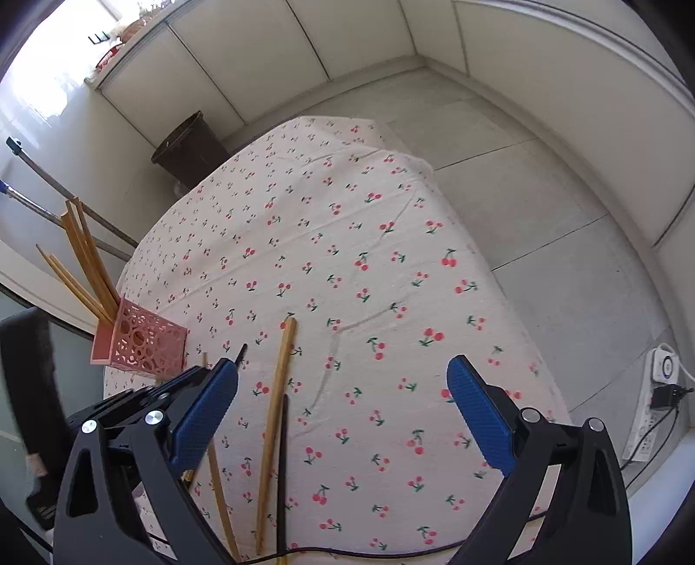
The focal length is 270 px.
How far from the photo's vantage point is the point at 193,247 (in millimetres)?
343

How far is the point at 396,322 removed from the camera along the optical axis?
202 mm

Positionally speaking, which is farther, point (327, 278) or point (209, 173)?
point (209, 173)

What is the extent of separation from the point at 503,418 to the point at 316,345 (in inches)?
6.71

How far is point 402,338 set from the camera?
0.20 m

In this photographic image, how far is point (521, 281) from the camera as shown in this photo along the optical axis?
410 millimetres

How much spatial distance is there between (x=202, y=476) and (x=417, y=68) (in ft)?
4.69

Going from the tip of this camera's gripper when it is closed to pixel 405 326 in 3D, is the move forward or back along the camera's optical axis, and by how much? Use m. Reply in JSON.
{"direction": "forward", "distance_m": 0.069}

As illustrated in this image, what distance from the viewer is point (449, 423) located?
6.14 inches

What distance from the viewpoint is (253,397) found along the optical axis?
0.719 ft

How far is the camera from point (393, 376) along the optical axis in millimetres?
186

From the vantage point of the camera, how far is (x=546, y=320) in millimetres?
365

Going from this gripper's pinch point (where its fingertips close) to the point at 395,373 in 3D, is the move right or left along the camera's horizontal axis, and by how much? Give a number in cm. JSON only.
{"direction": "right", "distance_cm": 3.7}

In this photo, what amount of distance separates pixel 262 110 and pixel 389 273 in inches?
42.48

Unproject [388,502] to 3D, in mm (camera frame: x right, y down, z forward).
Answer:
(33, 154, 144)

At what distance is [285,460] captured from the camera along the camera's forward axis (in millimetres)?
184

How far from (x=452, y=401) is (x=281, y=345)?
0.484 feet

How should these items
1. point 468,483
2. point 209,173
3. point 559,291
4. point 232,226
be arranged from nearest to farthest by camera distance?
point 468,483 → point 232,226 → point 559,291 → point 209,173

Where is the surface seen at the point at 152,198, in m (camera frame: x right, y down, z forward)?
(-0.746, -0.347, 0.813)

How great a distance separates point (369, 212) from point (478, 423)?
219 millimetres

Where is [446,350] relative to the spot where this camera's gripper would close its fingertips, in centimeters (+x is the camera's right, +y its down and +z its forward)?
(7.3, 0.9, 4.9)

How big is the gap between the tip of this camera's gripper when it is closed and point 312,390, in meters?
0.09

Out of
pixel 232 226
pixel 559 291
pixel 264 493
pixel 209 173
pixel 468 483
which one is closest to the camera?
pixel 468 483

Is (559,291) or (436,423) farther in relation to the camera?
(559,291)

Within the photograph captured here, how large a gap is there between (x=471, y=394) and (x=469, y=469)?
104mm

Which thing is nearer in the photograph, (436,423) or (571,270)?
(436,423)

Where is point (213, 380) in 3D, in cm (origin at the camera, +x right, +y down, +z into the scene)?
(-4.9, 3.5, 8.8)
